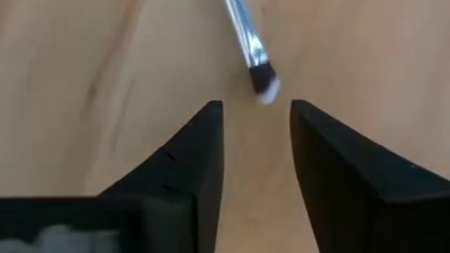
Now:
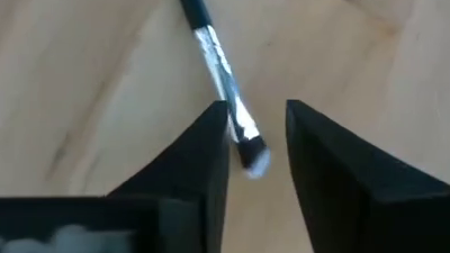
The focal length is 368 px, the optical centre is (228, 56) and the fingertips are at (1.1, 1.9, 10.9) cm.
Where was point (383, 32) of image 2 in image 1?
out of view
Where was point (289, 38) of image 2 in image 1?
out of view
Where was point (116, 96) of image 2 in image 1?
[138, 28]
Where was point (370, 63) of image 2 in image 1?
out of view
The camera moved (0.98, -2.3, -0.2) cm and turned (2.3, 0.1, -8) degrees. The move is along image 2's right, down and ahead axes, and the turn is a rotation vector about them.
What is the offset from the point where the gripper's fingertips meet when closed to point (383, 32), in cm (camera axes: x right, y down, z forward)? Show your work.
In image 1: out of view, so can't triangulate
Depth ≈ 13.5 cm
Right of the camera = (x - centre x) × depth / focal length = (383 - 228) × 13.5 / 368 = 5.7 cm
Down from the camera = (y - centre y) × depth / focal length = (32 - 56) × 13.5 / 368 = -0.9 cm
Offset = (right, down, depth) - fingertips = (5.7, -0.9, 13.5) - (1.1, 1.9, 10.9) = (4.6, -2.8, 2.6) cm
Between the fingers? no
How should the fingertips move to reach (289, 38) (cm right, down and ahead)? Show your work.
In image 1: out of view, so can't triangulate
Depth ≈ 13.3 cm
Right of the camera = (x - centre x) × depth / focal length = (289 - 228) × 13.3 / 368 = 2.2 cm
Down from the camera = (y - centre y) × depth / focal length = (38 - 56) × 13.3 / 368 = -0.7 cm
Offset = (right, down, depth) - fingertips = (2.2, -0.7, 13.3) - (1.1, 1.9, 10.9) = (1.1, -2.6, 2.4) cm
Between the fingers? no
